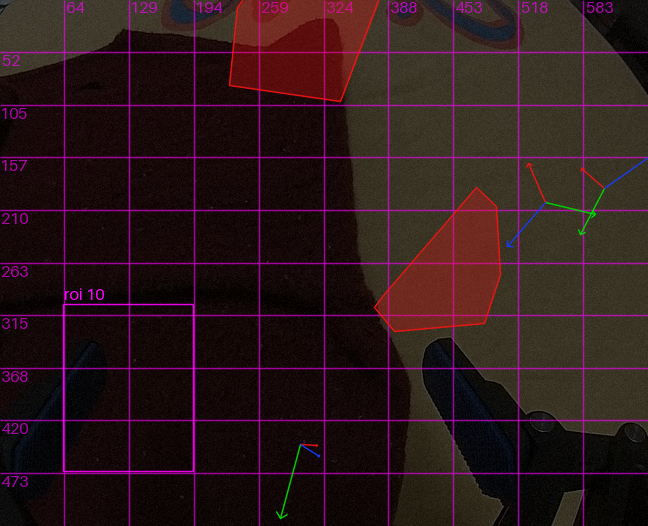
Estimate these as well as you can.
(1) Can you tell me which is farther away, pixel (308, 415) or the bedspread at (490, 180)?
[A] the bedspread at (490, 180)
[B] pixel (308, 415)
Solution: [A]
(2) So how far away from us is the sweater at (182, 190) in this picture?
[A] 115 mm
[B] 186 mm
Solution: [B]
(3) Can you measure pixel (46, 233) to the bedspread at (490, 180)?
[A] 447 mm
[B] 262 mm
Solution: [B]
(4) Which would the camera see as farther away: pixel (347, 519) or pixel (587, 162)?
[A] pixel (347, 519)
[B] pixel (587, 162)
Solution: [B]
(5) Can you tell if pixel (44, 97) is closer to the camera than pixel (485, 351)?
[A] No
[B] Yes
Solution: [A]
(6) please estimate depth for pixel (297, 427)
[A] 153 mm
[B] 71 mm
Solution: [A]
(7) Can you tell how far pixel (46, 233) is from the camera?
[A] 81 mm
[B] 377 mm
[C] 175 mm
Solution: [C]
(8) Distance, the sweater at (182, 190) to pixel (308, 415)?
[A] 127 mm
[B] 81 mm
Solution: [A]
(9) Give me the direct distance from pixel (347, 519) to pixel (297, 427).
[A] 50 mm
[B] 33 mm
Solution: [A]
